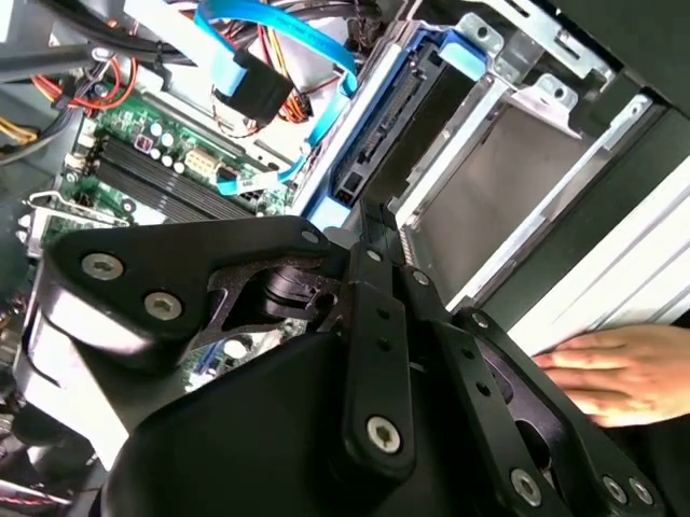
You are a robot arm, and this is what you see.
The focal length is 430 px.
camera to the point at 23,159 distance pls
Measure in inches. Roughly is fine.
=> 13
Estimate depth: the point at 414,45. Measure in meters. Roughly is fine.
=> 0.16
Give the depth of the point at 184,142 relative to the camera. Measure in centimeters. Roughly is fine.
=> 30
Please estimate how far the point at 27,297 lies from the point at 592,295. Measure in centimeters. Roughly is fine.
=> 50
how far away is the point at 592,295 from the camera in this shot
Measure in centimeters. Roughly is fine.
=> 38
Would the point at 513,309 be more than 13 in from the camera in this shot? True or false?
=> False.
